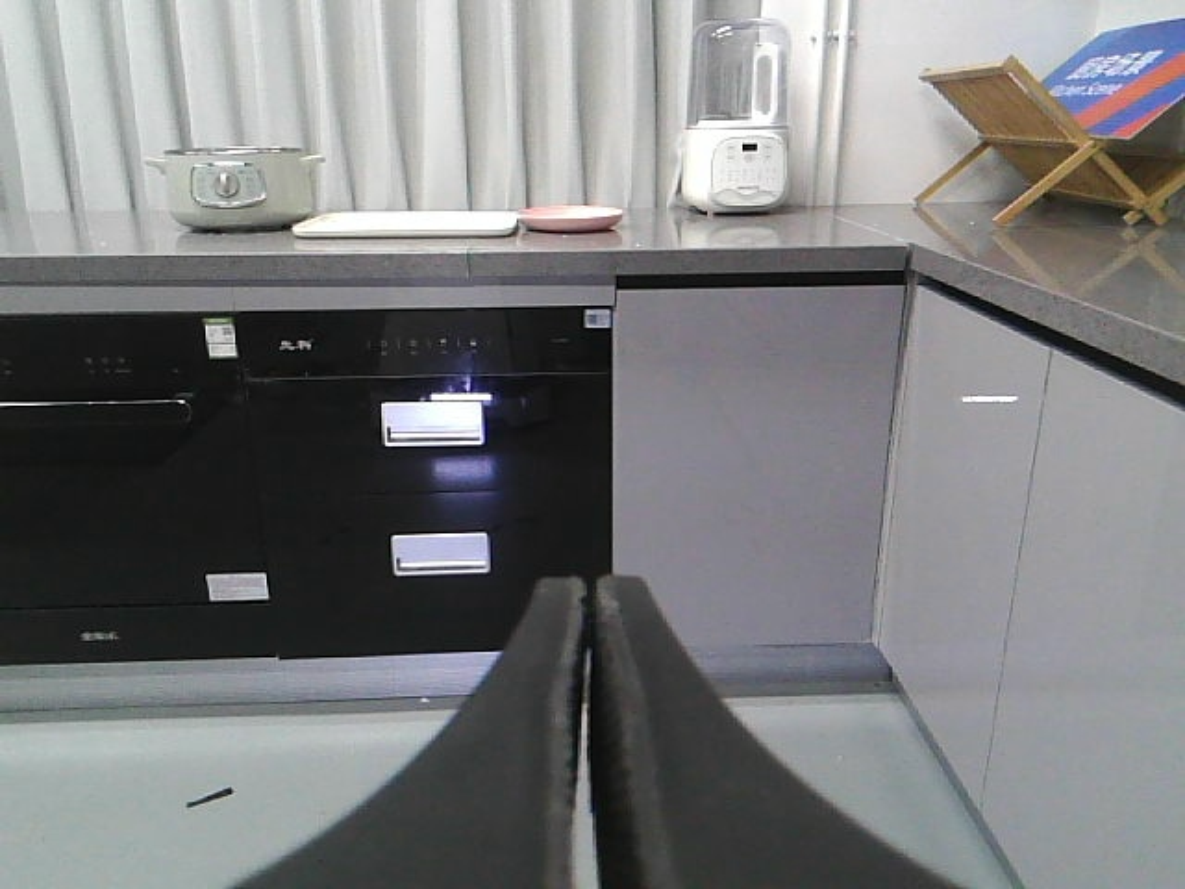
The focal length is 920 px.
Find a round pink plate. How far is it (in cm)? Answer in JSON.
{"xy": [569, 219], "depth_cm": 159.2}
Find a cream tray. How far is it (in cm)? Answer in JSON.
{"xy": [406, 223], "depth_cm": 169.2}
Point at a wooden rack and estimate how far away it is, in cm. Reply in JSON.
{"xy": [1037, 119], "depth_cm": 161.6}
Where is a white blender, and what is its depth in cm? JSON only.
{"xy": [737, 119], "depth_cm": 185.3}
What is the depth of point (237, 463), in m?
1.451
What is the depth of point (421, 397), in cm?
143.6
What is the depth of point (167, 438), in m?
1.432
